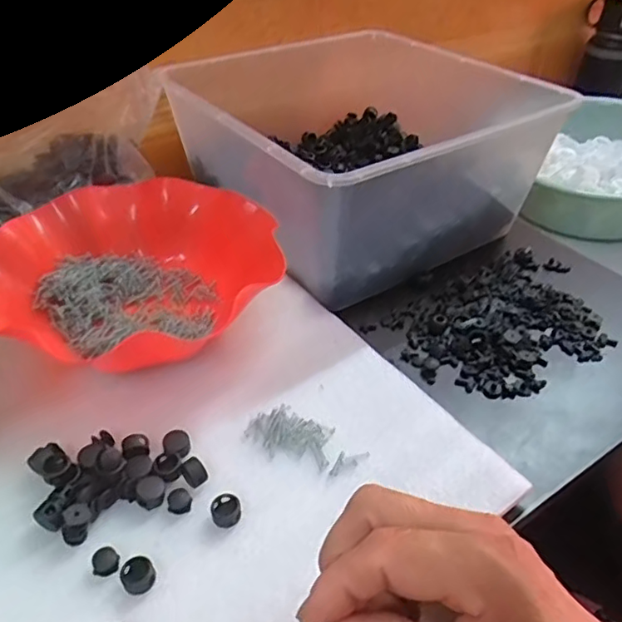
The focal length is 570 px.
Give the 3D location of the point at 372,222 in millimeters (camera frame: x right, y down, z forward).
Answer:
(56, -80, 519)

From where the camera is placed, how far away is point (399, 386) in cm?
41.3

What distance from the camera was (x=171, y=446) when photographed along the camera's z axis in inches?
14.47

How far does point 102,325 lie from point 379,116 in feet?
1.421

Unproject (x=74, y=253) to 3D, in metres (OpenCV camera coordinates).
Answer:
(-0.208, -0.051, 0.501)

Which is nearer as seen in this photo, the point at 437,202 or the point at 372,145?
the point at 437,202

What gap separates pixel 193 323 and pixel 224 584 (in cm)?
20.3

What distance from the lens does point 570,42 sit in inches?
37.51

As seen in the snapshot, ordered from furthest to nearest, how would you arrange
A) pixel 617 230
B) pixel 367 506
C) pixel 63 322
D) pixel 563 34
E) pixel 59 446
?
pixel 563 34 → pixel 617 230 → pixel 63 322 → pixel 59 446 → pixel 367 506

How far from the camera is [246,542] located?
1.066ft

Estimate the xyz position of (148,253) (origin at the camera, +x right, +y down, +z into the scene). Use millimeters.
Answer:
(-151, -54, 532)

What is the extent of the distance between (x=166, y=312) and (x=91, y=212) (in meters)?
0.124

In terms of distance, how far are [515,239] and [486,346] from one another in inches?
8.05

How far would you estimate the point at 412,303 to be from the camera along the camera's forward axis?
1.659ft

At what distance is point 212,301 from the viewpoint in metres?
0.488

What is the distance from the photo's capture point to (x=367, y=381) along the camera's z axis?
418 millimetres

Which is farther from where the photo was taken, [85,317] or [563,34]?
[563,34]

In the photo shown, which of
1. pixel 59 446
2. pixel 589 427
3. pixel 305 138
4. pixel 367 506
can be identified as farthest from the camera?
pixel 305 138

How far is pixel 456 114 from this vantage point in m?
0.641

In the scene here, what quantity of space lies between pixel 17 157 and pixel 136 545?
0.379m

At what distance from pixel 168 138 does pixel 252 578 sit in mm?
443

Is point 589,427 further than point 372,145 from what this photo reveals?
No

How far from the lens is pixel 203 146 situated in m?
0.548
